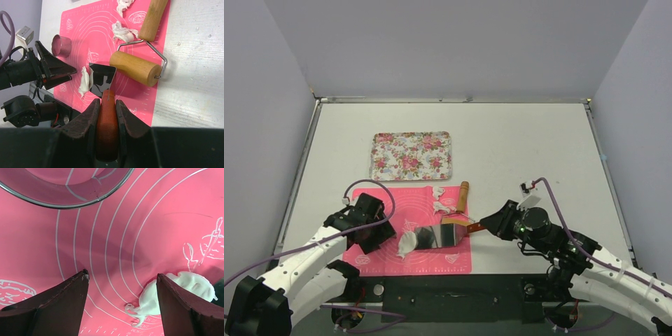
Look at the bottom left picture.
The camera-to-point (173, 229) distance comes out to 14.2 cm.
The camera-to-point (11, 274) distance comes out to 14.0 cm.
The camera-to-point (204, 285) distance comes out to 15.8 cm.
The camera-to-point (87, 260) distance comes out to 14.5 cm.
